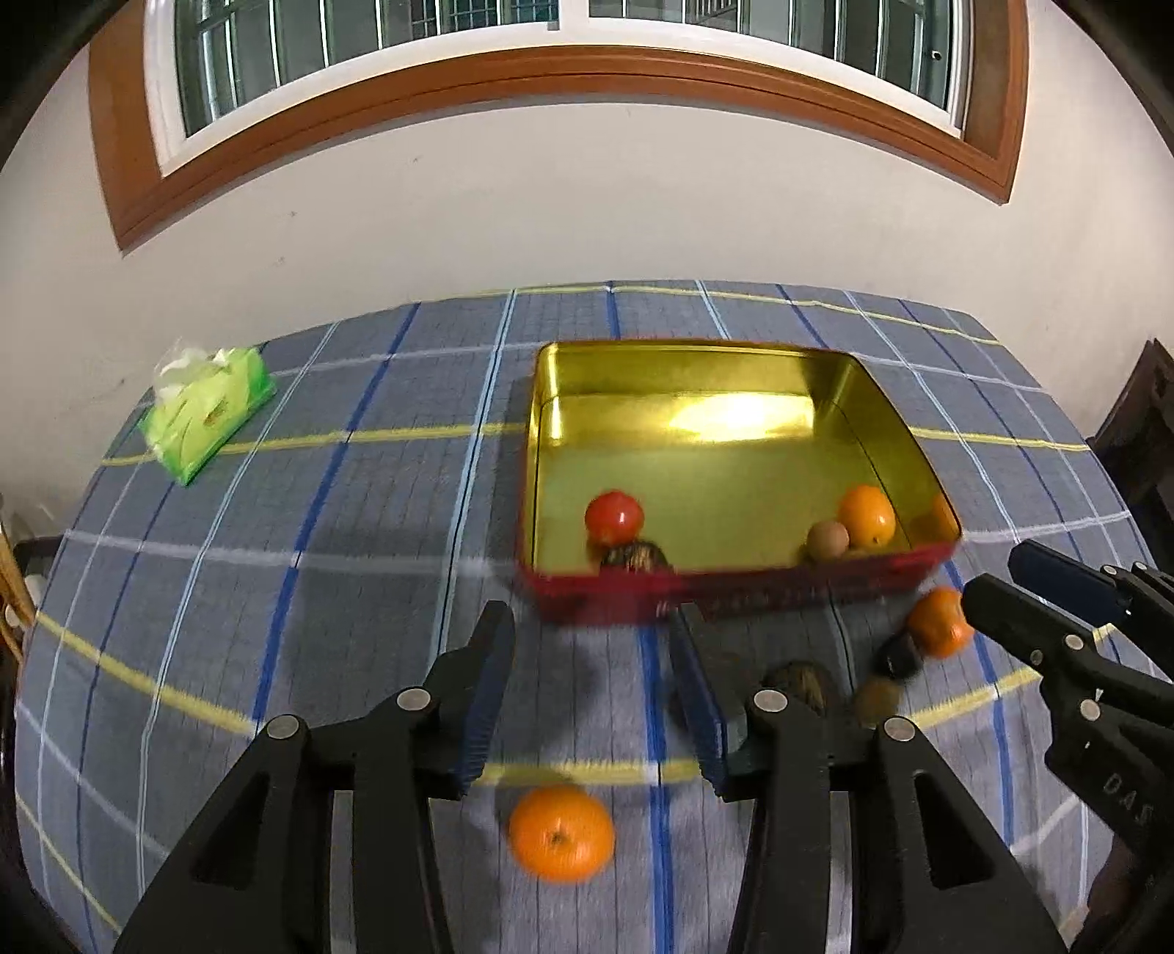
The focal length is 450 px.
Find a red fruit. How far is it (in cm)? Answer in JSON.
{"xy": [613, 518], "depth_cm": 22.4}
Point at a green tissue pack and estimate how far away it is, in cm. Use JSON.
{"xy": [210, 409], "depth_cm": 28.3}
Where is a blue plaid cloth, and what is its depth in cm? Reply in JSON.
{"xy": [340, 548], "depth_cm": 24.4}
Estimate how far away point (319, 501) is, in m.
0.27
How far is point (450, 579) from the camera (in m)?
0.23
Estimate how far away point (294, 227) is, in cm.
43.8
